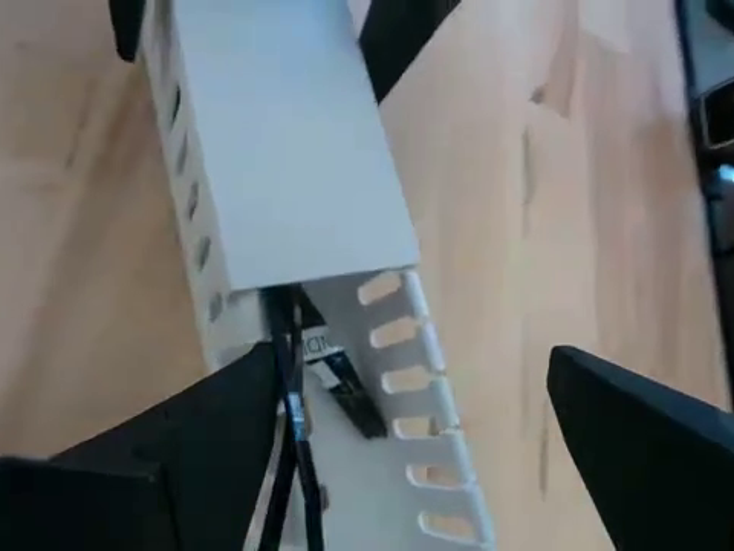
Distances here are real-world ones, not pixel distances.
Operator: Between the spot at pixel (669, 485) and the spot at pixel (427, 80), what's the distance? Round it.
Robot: approximately 20 cm
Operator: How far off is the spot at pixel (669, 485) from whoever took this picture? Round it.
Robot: approximately 7 cm
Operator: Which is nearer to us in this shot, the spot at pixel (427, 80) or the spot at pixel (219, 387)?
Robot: the spot at pixel (219, 387)
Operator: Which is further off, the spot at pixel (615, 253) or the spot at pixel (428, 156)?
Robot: the spot at pixel (615, 253)
